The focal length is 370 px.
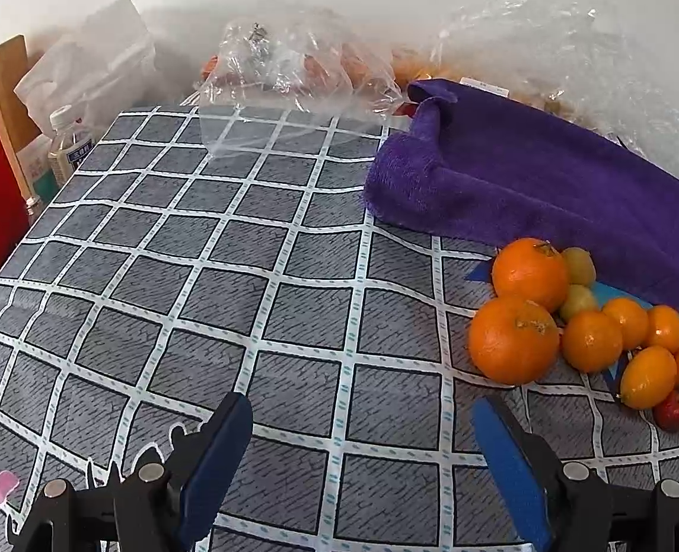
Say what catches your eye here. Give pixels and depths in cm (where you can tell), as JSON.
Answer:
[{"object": "purple towel", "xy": [548, 176], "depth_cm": 27.6}, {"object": "small red fruit", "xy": [673, 411]}]

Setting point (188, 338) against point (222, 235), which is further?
point (222, 235)

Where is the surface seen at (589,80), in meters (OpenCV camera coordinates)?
(0.319, -0.267, 0.346)

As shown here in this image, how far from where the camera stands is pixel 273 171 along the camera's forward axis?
0.25 meters

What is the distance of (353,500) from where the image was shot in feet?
0.36

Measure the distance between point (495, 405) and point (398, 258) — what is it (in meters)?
0.11

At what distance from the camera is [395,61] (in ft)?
1.25

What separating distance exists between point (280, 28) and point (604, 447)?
0.42m

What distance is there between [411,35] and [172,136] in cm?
32.9

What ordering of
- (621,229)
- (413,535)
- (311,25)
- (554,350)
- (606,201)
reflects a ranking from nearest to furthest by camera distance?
(413,535) → (554,350) → (621,229) → (606,201) → (311,25)

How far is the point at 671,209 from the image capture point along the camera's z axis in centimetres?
28.4

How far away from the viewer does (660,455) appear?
11.6 cm

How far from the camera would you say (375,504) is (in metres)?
0.11

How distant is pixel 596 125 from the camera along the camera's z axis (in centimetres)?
32.6

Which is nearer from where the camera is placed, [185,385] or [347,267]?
[185,385]

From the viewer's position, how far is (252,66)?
290 millimetres

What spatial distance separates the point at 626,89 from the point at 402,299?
46.4cm

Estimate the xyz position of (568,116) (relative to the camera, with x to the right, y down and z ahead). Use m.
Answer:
(0.267, -0.198, 0.343)
